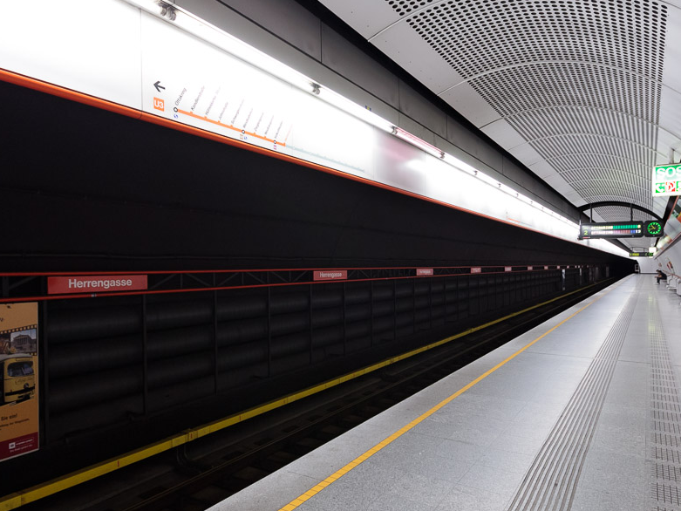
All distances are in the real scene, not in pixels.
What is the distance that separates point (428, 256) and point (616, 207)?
16.5 meters

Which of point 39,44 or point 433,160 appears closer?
point 39,44

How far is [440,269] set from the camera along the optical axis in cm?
1011

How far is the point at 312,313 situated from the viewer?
6794 mm

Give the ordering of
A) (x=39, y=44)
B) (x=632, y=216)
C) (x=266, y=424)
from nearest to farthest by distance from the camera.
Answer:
(x=39, y=44) < (x=266, y=424) < (x=632, y=216)

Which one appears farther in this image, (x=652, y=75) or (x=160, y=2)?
(x=652, y=75)

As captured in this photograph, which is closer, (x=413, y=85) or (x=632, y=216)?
(x=413, y=85)

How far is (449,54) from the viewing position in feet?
15.2

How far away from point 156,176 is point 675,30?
4.55 m

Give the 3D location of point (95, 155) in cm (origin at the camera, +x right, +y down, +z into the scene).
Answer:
(-163, -66, 315)

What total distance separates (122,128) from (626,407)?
5557 millimetres

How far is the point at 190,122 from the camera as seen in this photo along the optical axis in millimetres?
3164

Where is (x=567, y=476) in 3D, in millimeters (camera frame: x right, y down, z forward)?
(1781, 1733, 3054)

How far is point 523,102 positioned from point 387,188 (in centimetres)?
255

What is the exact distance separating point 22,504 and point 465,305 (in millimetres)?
10403

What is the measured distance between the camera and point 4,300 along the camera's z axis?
11.7 ft

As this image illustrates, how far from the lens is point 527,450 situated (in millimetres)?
3552

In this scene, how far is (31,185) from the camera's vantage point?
10.2 feet

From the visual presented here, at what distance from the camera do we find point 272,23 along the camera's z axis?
13.7 feet

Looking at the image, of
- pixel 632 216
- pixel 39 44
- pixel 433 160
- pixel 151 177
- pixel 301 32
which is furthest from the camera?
pixel 632 216

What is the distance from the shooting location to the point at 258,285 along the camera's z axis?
5.70 meters

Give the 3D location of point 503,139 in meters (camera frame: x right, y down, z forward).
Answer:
(3.08, -2.14, 7.83)

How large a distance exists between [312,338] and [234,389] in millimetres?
1626
